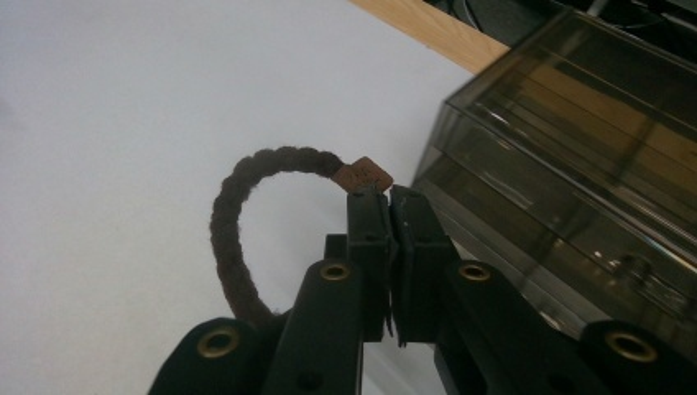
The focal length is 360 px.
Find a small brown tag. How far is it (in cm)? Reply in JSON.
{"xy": [359, 175], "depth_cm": 9.5}
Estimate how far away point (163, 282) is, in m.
0.22
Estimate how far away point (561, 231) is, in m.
0.17
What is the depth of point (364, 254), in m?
0.08
